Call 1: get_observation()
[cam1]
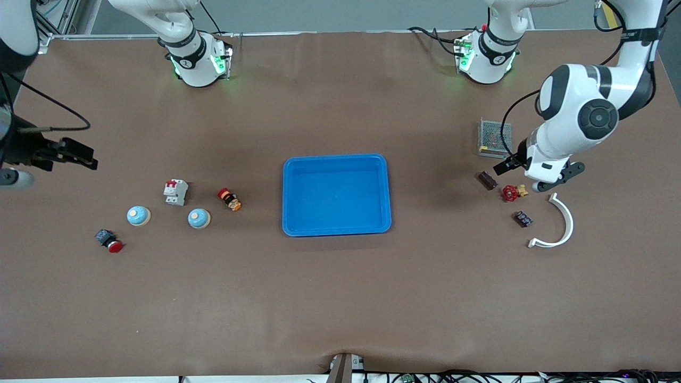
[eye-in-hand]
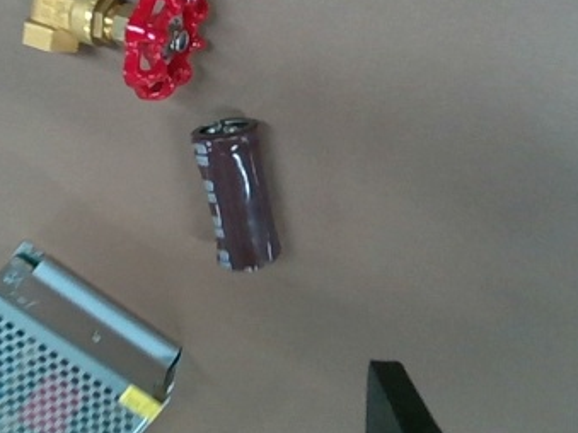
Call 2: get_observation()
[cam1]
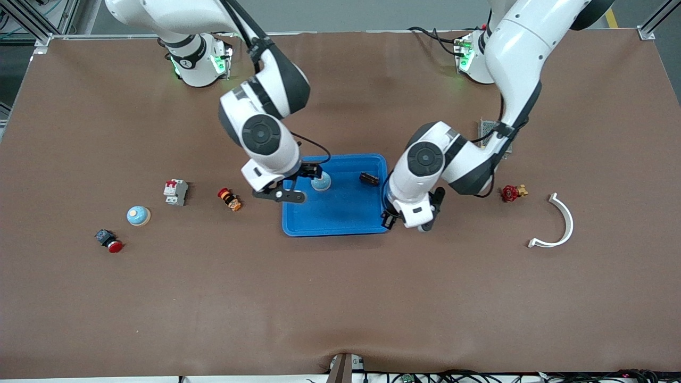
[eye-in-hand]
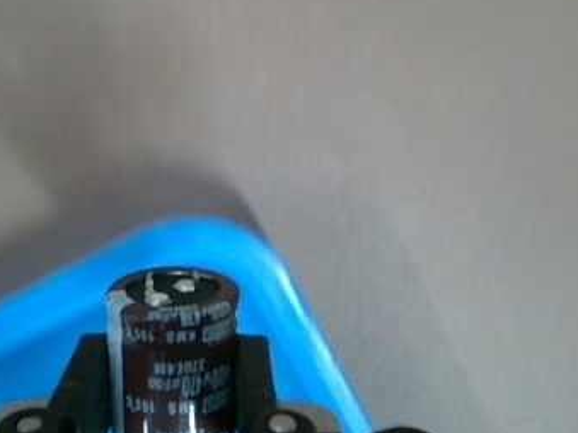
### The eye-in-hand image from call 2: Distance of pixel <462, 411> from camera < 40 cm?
Yes.

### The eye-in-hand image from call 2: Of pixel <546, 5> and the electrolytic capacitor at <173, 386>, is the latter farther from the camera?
No.

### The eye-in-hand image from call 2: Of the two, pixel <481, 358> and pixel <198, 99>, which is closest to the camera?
Pixel <198, 99>.

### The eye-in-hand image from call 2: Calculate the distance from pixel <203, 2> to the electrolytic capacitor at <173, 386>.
13.7 cm.

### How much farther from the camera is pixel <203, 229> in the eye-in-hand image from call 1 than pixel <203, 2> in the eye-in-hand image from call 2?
9.1 cm.

